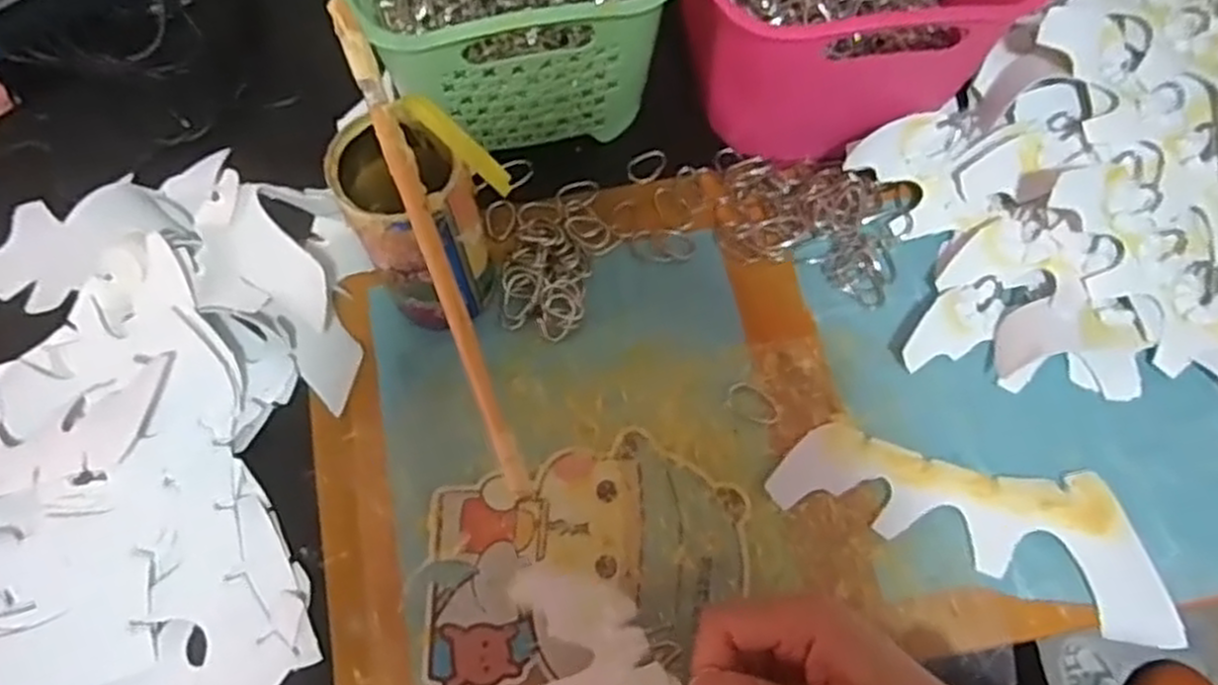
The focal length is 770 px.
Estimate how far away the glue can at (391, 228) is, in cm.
41.6
